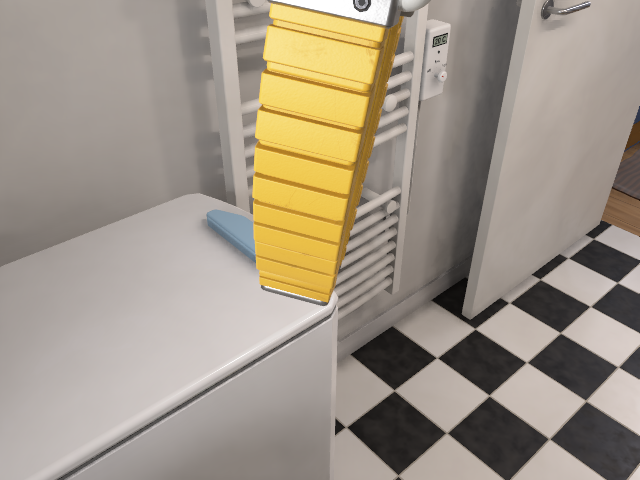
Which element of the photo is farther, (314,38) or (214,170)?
(214,170)

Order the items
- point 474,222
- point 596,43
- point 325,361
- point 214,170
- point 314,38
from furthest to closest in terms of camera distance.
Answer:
point 474,222 > point 596,43 > point 214,170 > point 325,361 > point 314,38

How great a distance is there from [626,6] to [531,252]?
2.746 ft

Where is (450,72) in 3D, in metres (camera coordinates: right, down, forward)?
(0.354, -0.454, 1.575)

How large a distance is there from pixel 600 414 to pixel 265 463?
1.232m

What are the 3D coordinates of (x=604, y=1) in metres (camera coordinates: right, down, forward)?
(0.791, -0.663, 1.615)

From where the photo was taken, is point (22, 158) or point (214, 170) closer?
point (22, 158)

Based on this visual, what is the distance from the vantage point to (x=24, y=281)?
822mm

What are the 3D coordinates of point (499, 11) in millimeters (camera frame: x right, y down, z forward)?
(495, -629, 1600)

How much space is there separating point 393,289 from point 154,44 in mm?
995

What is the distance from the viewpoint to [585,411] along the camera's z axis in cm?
169.2

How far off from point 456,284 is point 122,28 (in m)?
1.559

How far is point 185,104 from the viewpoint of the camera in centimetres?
107.4

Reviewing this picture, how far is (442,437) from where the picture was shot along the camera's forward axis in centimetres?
162.1

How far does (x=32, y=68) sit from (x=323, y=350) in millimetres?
604

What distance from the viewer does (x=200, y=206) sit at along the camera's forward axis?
983 mm

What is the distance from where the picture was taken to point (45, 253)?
0.875 m

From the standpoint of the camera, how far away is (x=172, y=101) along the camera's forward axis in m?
1.054

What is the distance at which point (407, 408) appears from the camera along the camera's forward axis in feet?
5.577

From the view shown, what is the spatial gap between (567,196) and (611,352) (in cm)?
56.0

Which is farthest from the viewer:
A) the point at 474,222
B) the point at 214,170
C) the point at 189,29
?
the point at 474,222

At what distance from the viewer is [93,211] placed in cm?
104.6
